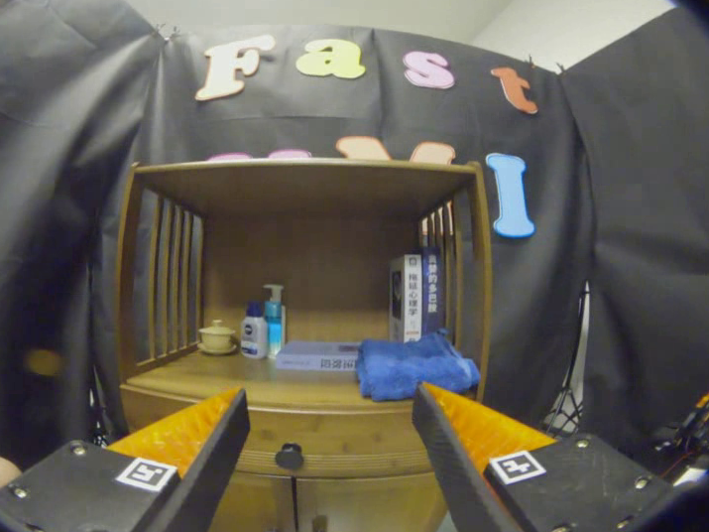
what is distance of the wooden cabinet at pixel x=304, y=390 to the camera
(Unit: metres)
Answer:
It's roughly 0.46 m from the lens.
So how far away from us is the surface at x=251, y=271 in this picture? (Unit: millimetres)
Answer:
It's about 768 mm away.
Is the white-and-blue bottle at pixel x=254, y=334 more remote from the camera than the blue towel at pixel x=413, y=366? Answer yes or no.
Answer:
Yes.
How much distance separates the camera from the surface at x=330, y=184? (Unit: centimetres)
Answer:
55 cm.
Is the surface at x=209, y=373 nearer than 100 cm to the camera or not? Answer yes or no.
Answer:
Yes.
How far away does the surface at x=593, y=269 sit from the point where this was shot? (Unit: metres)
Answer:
That's 1.02 m.
